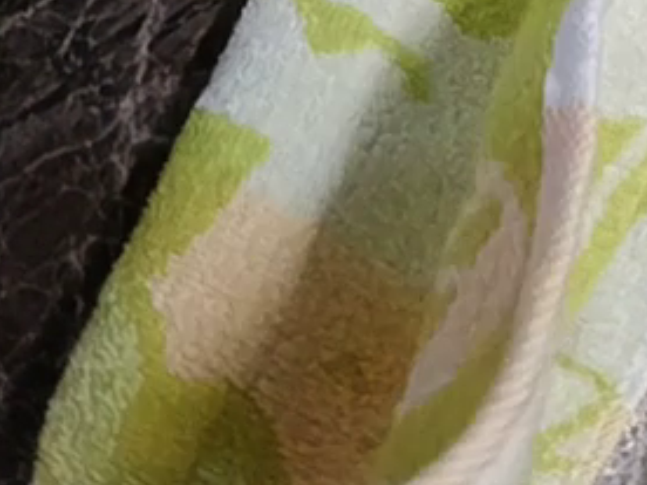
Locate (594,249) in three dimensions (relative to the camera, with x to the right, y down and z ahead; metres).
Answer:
(0.047, 0.001, 0.134)

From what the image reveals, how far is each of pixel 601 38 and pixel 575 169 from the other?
2.3 centimetres

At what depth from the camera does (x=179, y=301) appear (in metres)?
0.12

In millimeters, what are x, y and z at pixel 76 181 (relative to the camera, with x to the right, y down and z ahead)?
(-45, -11, 143)

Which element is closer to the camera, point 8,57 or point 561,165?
point 561,165

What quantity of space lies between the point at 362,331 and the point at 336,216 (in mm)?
19

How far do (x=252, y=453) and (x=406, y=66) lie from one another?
2.67 inches

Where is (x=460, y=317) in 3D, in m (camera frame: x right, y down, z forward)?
(0.022, 0.012, 0.127)

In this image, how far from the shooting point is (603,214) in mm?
132

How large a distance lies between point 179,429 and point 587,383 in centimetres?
7.2

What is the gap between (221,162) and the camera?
0.405ft

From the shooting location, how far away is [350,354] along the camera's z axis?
13.0cm

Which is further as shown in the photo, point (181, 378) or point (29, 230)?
point (29, 230)

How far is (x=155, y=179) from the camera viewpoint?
0.470 feet

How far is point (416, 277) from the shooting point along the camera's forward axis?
13.3cm

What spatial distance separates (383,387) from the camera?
0.13m

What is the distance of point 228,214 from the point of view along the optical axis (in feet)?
0.40

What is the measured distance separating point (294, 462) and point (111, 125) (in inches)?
2.71

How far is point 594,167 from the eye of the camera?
126mm

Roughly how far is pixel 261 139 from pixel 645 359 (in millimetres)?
81
